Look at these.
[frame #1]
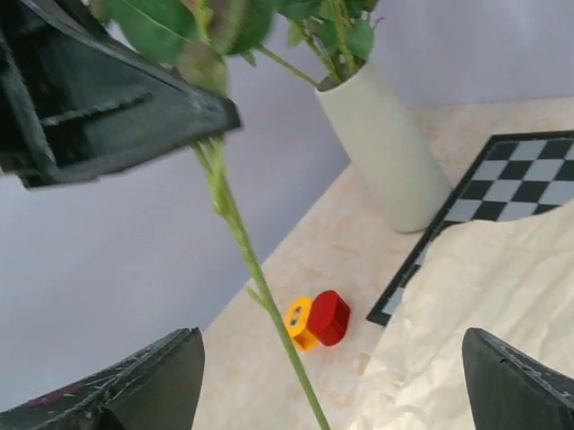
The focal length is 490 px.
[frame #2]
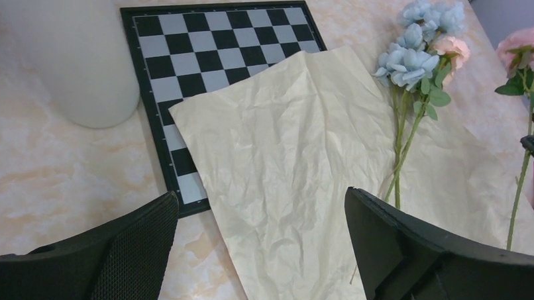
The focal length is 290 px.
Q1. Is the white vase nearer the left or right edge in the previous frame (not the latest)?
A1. Right

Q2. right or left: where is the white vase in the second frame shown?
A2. Left

